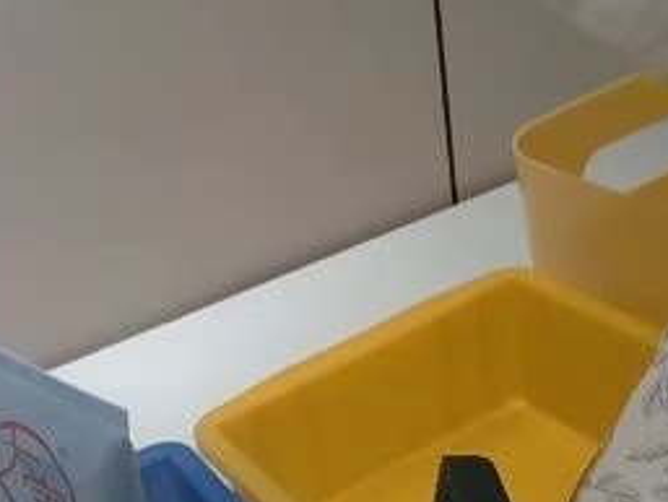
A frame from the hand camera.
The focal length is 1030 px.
Prompt: How much depth separates point 74,204 from point 638,162 (meters)? Digits only.
Response: 0.140

Prompt: How much depth separates point 339,355 from point 526,251 (meters)? Digits only.
Response: 0.232

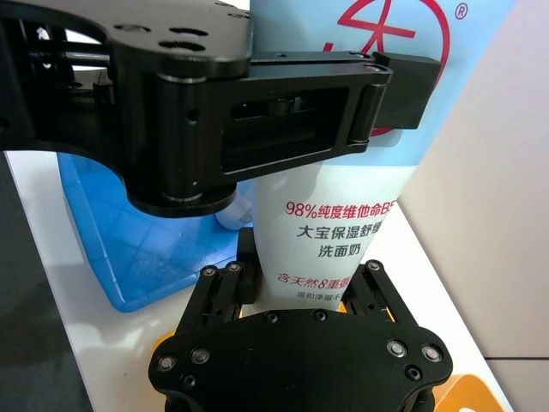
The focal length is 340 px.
Prompt: How much depth separates point 453,343 from point 8,277 (meters)? Digits only.
Response: 0.429

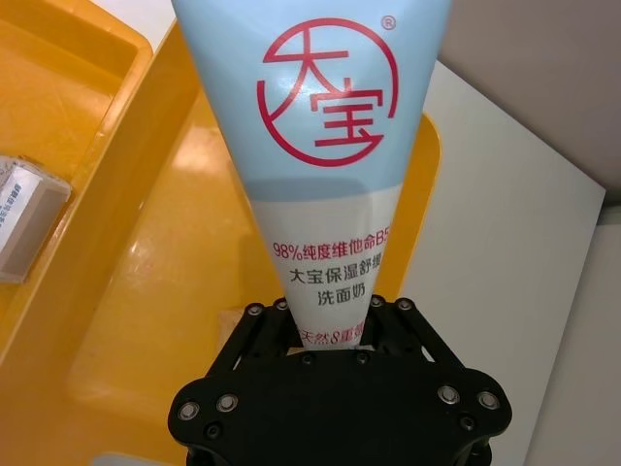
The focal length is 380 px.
Prompt: How much depth separates point 15,169 from point 471,49 (meters)? Digits only.
Response: 0.204

